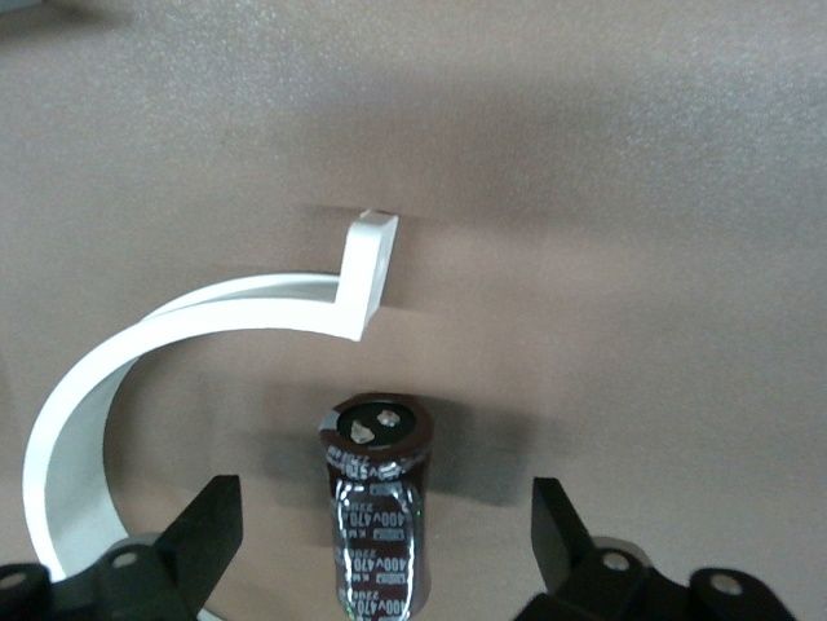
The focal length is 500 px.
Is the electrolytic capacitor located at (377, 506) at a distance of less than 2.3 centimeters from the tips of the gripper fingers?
no
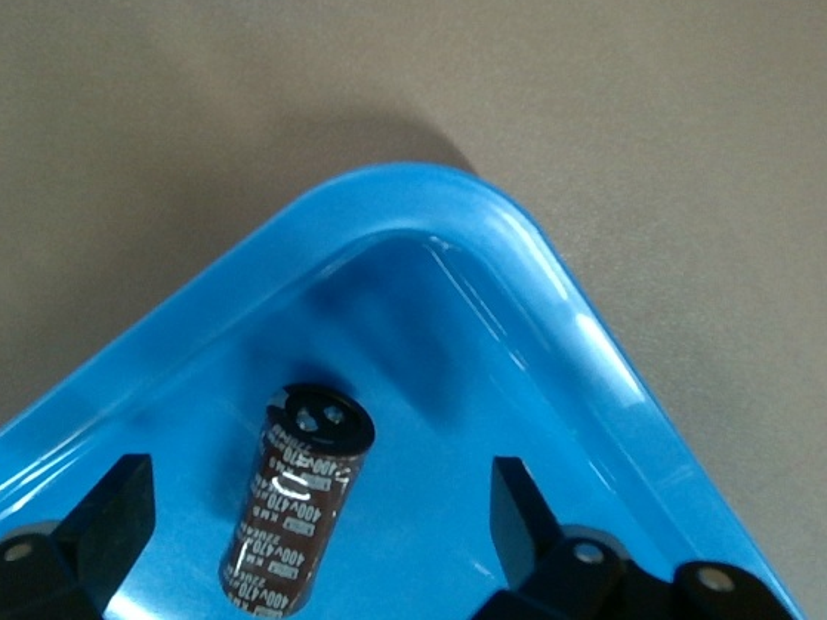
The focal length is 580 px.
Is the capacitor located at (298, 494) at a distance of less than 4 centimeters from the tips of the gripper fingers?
yes
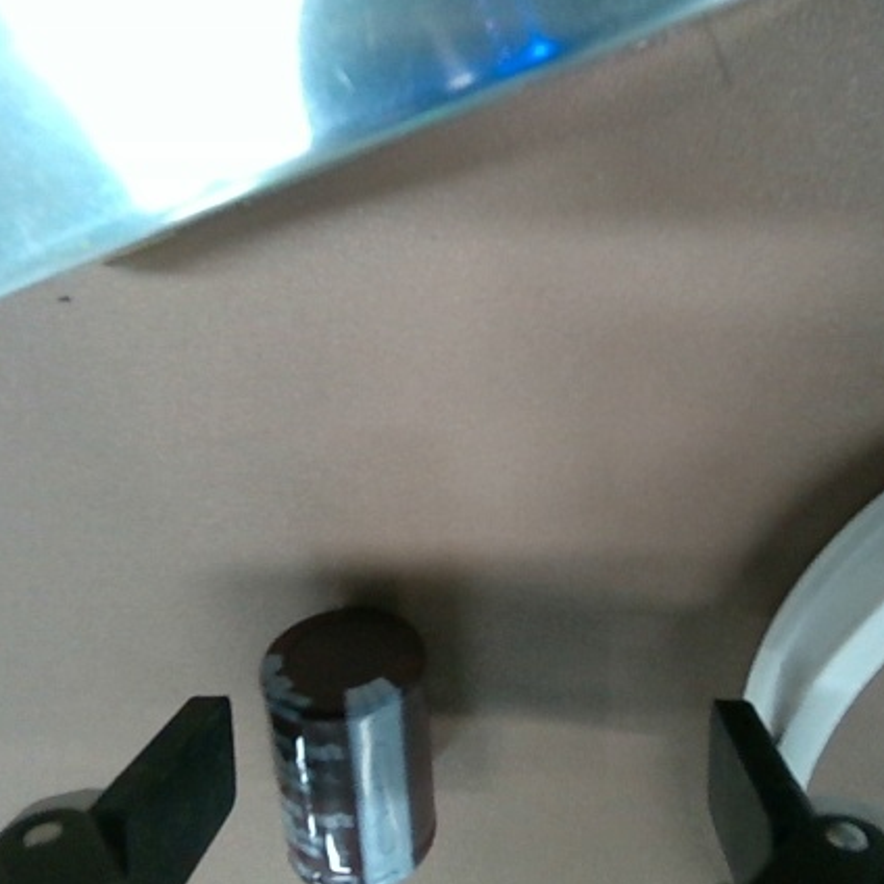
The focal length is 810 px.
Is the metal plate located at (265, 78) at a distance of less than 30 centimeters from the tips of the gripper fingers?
yes
